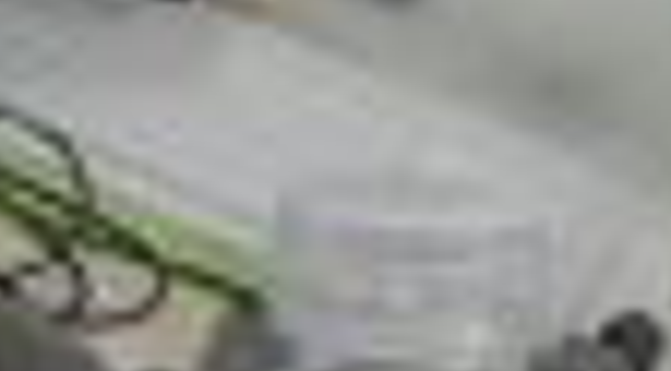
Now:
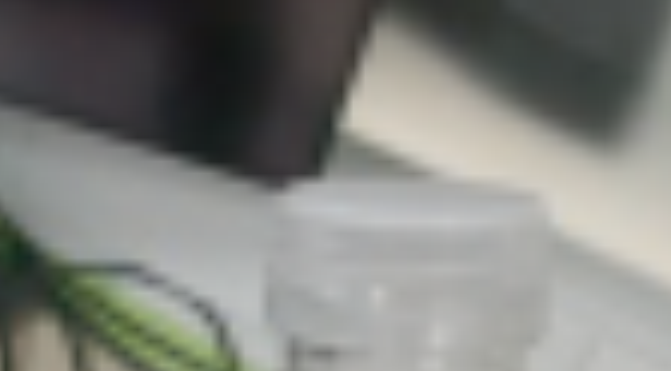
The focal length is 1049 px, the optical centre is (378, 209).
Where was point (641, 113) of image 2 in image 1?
out of view
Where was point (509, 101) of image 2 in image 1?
out of view
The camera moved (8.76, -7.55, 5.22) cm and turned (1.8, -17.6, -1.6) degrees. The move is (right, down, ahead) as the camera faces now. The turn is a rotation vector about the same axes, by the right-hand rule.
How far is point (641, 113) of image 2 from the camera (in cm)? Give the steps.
In image 1: out of view, so can't triangulate
Estimated depth ≈ 42.4 cm
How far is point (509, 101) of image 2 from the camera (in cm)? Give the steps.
In image 1: out of view, so can't triangulate
Estimated depth ≈ 44.4 cm
